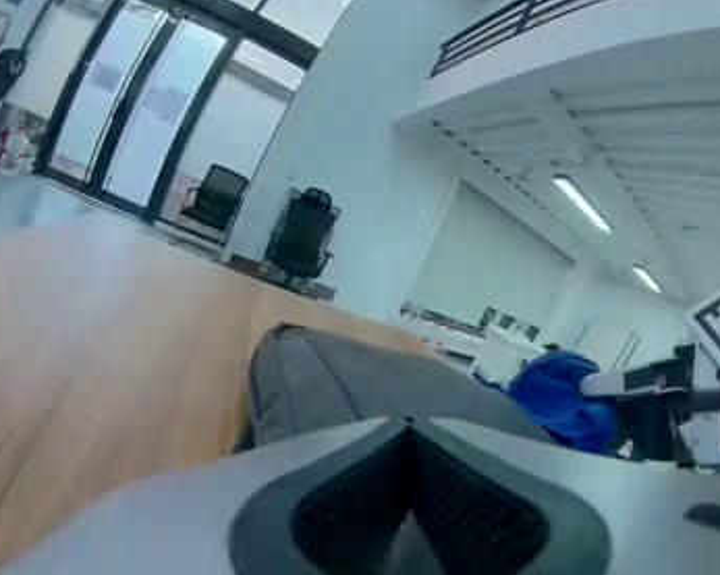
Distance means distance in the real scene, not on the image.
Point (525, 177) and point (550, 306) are 2931 millimeters apart.
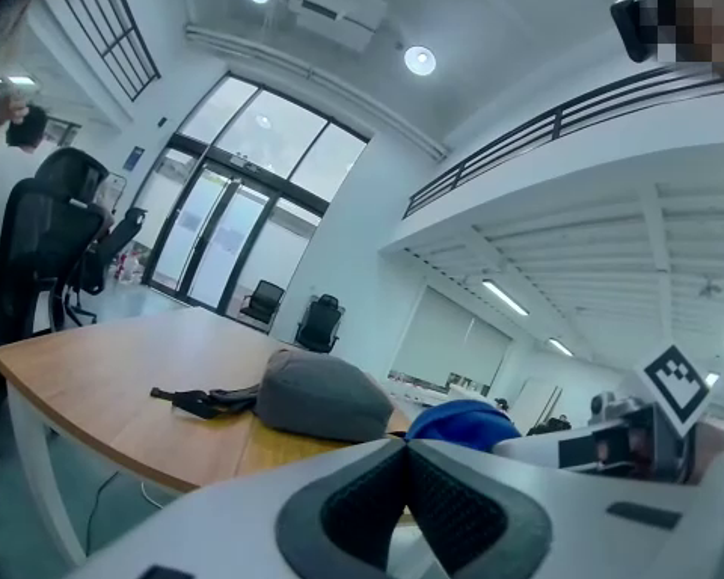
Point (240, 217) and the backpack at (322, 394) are 4502 millimeters apart.
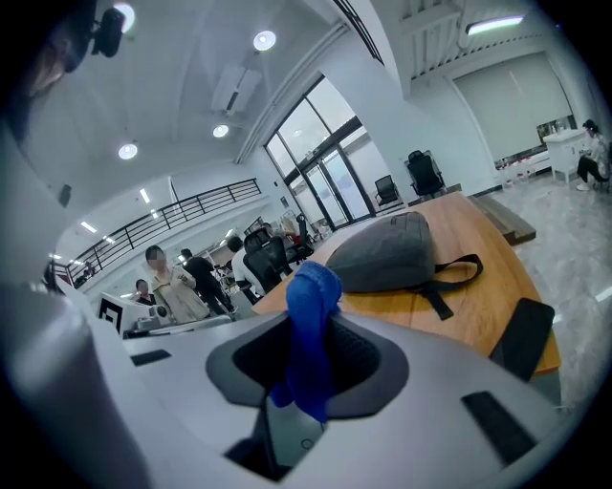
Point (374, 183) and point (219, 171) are 5866 millimeters apart.
